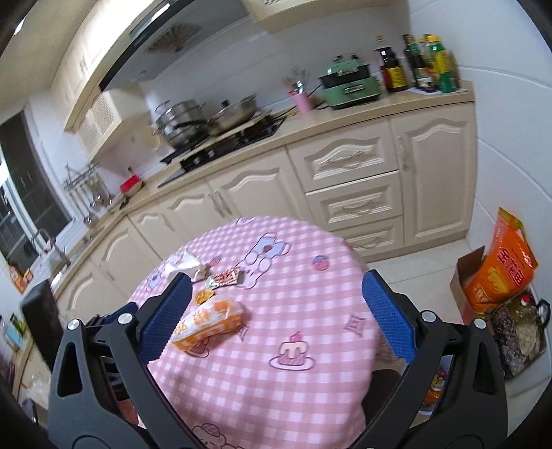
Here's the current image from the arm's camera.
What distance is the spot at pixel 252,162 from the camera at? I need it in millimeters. 842 mm.
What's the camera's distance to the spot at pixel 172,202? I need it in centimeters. 106.0 cm.
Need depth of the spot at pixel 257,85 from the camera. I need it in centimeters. 112.8 cm.
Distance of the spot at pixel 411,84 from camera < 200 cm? Yes.
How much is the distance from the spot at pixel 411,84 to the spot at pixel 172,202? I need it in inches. 54.1 in.
